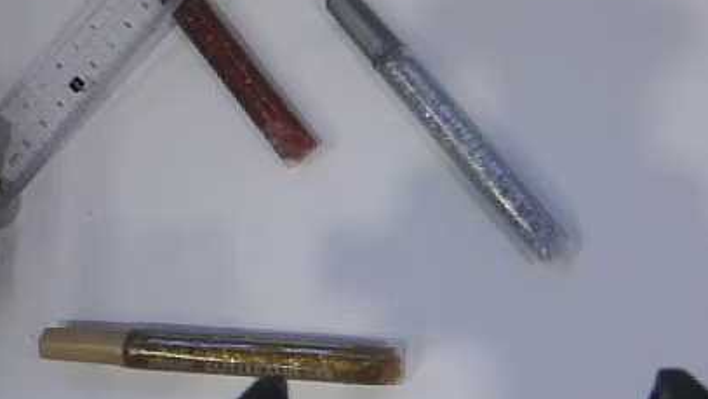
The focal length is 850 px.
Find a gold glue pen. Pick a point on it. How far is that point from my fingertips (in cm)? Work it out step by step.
Where the fingertips would meet: pixel (464, 397), depth ≈ 12.1 cm
Gold glue pen: pixel (225, 354), depth ≈ 30.0 cm
Ahead = object depth − fingertip depth = 30.0 − 12.1 = 17.9 cm
Right of the fingertips ≈ -8.5 cm
Down from the fingertips ≈ 2.2 cm
Total distance = √(ahead² + right² + down²) = √(17.9² + (-8.5)² + 2.2²) = 19.9 cm
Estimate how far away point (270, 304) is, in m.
0.312
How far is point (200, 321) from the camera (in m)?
0.314
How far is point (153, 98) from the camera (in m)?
0.330
